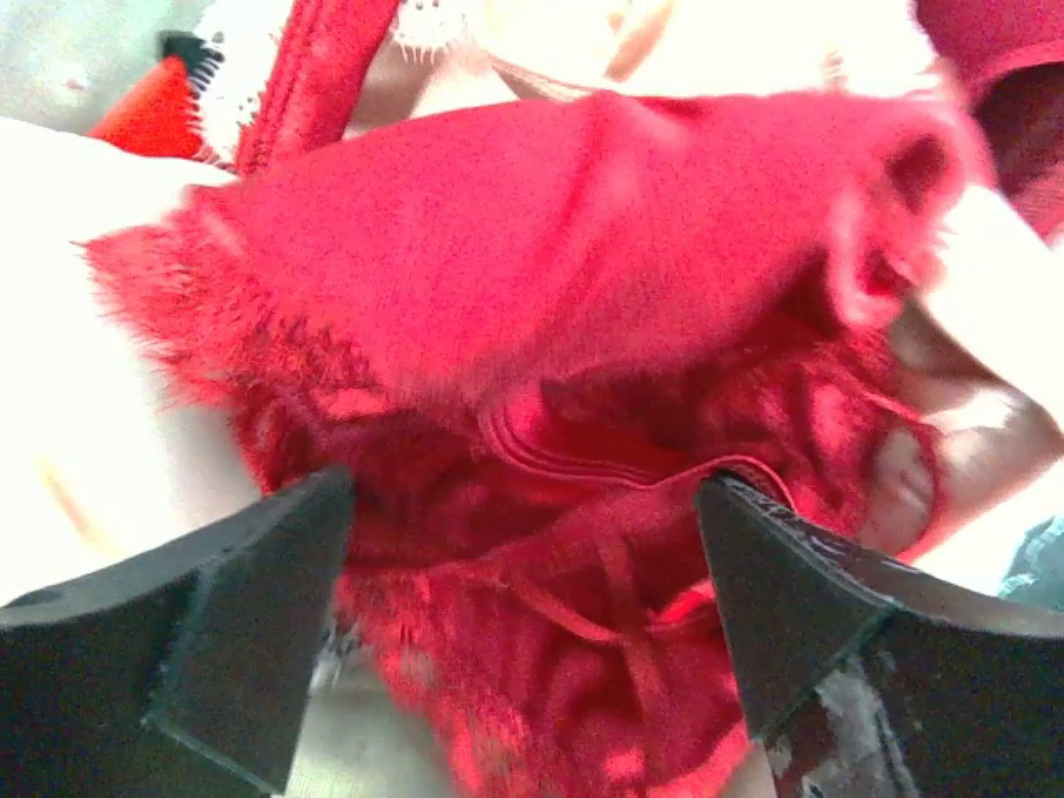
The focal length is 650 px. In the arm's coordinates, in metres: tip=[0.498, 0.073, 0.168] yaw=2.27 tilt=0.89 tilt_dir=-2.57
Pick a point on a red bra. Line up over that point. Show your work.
Red bra: at (549, 300)
Spot straight below the gripper: (526, 489)
Error right in the image ≈ -0.003 m
Error up in the image ≈ 0.035 m
Image right, in the arm's axes = (cos(yaw), sin(yaw)) = (cos(2.27), sin(2.27)) = (-0.644, 0.765)
Image up, in the arm's axes = (-sin(yaw), cos(yaw)) = (-0.765, -0.644)
Move = error right * image right + error up * image up = -0.003 * (-0.644, 0.765) + 0.035 * (-0.765, -0.644) = (-0.025, -0.025) m
Target = tip + move = (0.498, 0.073) + (-0.025, -0.025) = (0.473, 0.048) m
Distance to move = sqrt((-0.025)^2 + (-0.025)^2) = 0.035 m
Lined up already (within 0.02 m)? 0.035 >= 0.02, so no
